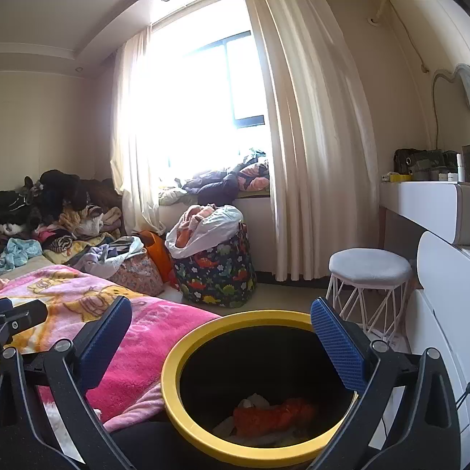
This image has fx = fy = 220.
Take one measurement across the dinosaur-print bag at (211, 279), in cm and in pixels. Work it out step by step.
Physical size ≈ 52.0 cm
Opposite edges: (183, 296), (251, 258)
Size in the image = √((251 - 183)² + (296 - 258)²) = 78 px
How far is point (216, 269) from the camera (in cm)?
127.2
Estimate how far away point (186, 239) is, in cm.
130.8
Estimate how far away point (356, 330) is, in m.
0.079
